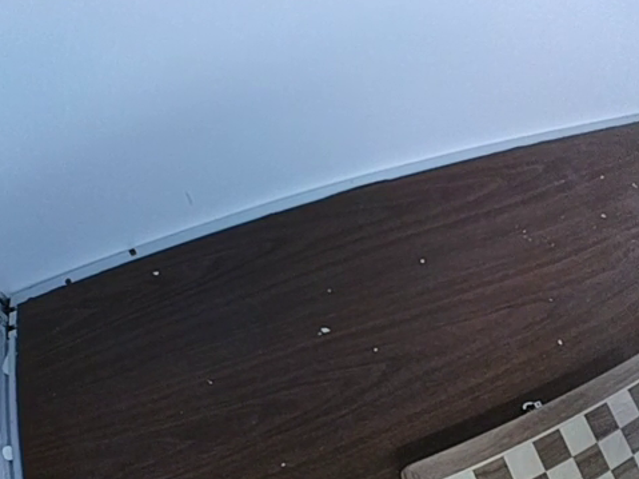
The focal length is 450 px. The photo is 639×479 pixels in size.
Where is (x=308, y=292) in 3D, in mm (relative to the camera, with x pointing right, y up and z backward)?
(-12, -57, -481)

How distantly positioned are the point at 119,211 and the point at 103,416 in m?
0.240

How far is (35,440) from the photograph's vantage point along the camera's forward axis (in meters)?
0.381

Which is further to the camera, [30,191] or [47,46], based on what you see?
[30,191]

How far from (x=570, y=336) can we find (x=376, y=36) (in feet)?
1.278

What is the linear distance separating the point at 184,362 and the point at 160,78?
28.8 centimetres

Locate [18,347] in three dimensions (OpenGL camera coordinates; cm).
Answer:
(-37.0, -12.2, -45.4)

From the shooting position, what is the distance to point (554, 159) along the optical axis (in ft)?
1.988

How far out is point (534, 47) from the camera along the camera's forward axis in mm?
532

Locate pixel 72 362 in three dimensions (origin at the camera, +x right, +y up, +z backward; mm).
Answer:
(-279, -131, -440)

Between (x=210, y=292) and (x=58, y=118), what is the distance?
25.2cm

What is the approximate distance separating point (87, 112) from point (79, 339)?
0.819 feet

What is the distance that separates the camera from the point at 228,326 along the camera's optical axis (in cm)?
46.0

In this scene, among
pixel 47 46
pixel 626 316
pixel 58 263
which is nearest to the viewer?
pixel 47 46

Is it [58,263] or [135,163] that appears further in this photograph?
[58,263]

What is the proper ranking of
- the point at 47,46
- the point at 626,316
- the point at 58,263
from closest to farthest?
1. the point at 47,46
2. the point at 626,316
3. the point at 58,263

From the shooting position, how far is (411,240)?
51.8 cm

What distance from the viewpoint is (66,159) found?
0.433 metres

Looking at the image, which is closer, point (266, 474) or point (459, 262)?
point (266, 474)

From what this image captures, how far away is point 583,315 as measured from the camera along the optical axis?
17.29 inches

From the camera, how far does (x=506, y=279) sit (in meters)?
0.477

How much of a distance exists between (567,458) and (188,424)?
0.353 m

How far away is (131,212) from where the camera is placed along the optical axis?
0.517m
